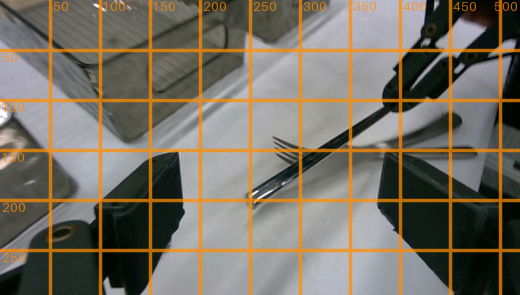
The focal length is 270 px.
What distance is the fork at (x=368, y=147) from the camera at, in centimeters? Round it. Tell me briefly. 22 centimetres from the camera.
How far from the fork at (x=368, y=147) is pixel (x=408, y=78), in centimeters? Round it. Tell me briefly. Roughly 7 centimetres in a straight line.
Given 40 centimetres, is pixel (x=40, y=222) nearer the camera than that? Yes.
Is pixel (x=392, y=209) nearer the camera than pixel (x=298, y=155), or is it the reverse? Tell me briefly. Pixel (x=392, y=209) is the nearer one.
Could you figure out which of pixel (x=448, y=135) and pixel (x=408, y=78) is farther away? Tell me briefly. Pixel (x=448, y=135) is further away.
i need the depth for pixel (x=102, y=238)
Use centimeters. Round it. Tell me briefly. I'd say 6 centimetres.
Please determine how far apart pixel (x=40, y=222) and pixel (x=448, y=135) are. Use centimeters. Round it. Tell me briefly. 34 centimetres
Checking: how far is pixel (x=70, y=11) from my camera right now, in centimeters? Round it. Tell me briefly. The camera is 32 centimetres from pixel (x=70, y=11).
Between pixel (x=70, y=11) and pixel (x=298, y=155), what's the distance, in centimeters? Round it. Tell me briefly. ~32 centimetres
